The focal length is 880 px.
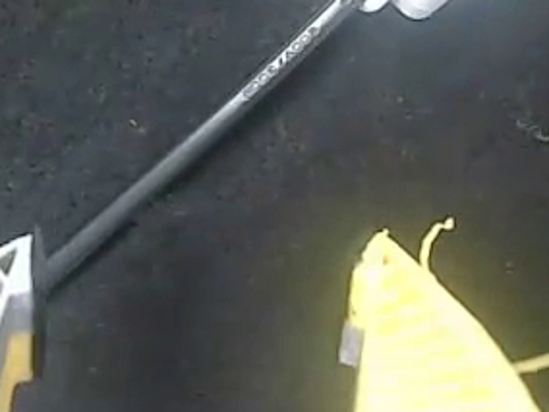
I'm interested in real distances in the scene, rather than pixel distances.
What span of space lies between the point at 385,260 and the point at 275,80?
0.062 metres

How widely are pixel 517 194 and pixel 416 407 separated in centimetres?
9.2

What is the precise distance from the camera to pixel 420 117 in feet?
0.593

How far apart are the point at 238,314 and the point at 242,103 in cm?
3.9

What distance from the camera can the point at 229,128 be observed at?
0.169 metres

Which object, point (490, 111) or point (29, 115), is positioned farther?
point (490, 111)

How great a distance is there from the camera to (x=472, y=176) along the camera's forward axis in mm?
181

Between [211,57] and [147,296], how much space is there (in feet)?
0.158

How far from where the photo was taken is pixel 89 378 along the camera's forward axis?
0.512ft

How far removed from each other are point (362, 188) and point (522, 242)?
33 millimetres

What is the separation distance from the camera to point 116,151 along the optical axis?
16.4 cm

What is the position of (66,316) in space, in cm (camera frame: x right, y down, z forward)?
(-3.7, 2.0, 15.7)

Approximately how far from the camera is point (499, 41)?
0.188 metres

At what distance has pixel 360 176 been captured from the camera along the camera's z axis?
0.576 ft

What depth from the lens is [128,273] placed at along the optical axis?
16.1 cm

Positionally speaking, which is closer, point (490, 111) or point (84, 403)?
point (84, 403)

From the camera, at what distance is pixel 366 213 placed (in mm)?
174

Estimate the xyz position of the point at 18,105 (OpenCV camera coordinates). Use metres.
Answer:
(-0.048, -0.019, 0.161)

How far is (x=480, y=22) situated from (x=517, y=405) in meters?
0.108

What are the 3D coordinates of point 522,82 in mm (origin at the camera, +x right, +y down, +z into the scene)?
(50, -25, 188)
